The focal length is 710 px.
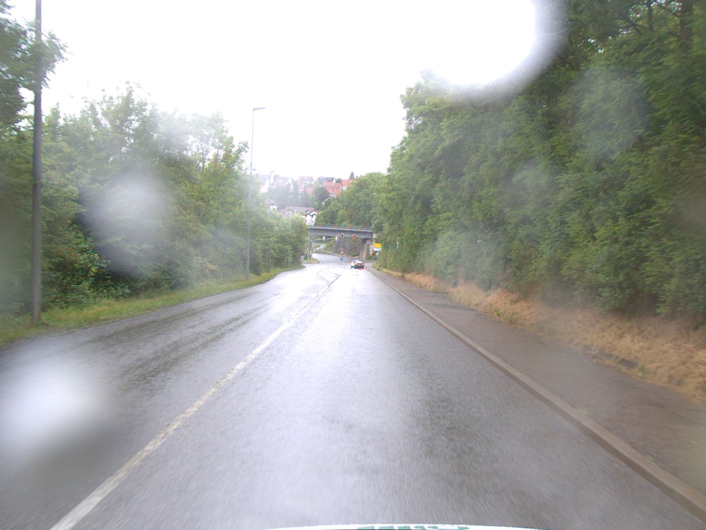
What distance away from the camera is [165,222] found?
28507 millimetres

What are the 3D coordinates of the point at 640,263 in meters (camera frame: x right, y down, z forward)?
(5.43, -0.02, 13.31)

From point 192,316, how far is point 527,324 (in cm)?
865

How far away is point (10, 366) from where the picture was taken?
32.5 feet

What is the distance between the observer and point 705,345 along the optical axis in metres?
10.6

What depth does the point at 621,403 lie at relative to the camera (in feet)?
25.3

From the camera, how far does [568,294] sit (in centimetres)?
1790

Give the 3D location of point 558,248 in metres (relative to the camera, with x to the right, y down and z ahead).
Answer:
(5.30, -0.40, 18.16)

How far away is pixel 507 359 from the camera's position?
11.1 m

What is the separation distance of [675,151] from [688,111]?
26.4 inches

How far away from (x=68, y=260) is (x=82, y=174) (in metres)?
3.03

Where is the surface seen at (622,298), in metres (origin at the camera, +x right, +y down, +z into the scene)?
(5.28, 0.63, 13.81)

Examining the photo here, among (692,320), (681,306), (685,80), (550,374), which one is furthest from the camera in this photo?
(681,306)

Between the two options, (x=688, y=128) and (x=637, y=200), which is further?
(x=637, y=200)

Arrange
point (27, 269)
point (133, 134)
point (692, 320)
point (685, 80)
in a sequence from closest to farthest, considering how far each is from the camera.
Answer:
point (685, 80)
point (692, 320)
point (27, 269)
point (133, 134)

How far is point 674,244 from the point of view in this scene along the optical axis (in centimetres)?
1203

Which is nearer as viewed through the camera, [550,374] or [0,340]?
[550,374]

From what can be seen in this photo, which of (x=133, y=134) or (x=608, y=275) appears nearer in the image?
(x=608, y=275)

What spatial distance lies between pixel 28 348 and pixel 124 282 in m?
11.8

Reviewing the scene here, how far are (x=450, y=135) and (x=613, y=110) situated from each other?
1141cm

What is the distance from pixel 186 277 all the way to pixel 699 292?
23.9 meters

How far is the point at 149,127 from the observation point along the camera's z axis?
24.0m

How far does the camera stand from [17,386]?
28.0 feet
